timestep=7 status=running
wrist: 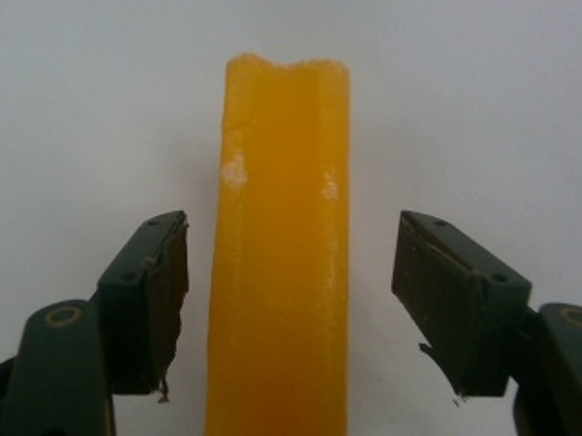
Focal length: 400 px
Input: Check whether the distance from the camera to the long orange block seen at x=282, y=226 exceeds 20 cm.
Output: No
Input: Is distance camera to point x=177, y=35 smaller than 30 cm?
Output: Yes
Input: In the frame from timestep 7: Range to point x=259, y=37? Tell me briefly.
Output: Relative to the camera, point x=259, y=37 sits at a depth of 16.2 cm.
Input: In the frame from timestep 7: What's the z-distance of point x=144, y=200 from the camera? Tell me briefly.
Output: Relative to the camera, point x=144, y=200 sits at a depth of 15.0 cm.
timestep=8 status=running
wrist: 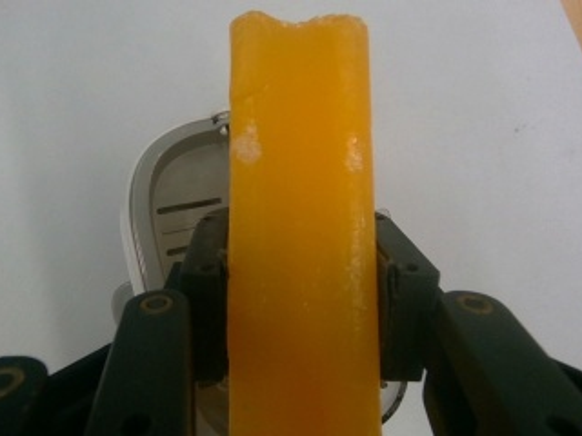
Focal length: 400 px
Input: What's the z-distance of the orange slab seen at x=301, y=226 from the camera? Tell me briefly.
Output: The orange slab seen at x=301, y=226 appears at a camera distance of 7.9 cm.
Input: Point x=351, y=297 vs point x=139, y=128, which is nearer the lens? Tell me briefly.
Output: Measured from the camera, the closer of point x=351, y=297 and point x=139, y=128 is point x=351, y=297.
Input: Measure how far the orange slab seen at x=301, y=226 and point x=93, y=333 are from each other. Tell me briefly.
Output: Between the orange slab seen at x=301, y=226 and point x=93, y=333, the distance is 14.2 cm.
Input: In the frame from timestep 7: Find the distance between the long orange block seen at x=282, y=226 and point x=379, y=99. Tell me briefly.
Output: The distance from the long orange block seen at x=282, y=226 to point x=379, y=99 is 9.8 cm.
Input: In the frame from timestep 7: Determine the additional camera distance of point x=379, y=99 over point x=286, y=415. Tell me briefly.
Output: How much farther point x=379, y=99 is than point x=286, y=415 from the camera: 8.2 cm.
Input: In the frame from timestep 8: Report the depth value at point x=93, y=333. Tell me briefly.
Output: Measured from the camera, point x=93, y=333 is 17.3 cm away.
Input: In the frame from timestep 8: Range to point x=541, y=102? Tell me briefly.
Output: Relative to the camera, point x=541, y=102 sits at a depth of 22.2 cm.
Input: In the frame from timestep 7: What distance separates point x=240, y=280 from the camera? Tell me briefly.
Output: The range from the camera to point x=240, y=280 is 8.1 cm.
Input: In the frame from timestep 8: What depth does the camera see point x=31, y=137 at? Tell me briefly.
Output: Along the camera's viewing axis, point x=31, y=137 is 18.5 cm out.
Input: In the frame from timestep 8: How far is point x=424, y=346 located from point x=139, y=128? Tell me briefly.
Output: The distance separating point x=424, y=346 and point x=139, y=128 is roughly 16.9 cm.
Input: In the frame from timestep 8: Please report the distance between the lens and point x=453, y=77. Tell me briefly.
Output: Point x=453, y=77 lies at roughly 21.8 cm from the camera.
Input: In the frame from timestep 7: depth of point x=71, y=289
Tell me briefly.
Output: Measured from the camera, point x=71, y=289 is 14.3 cm away.
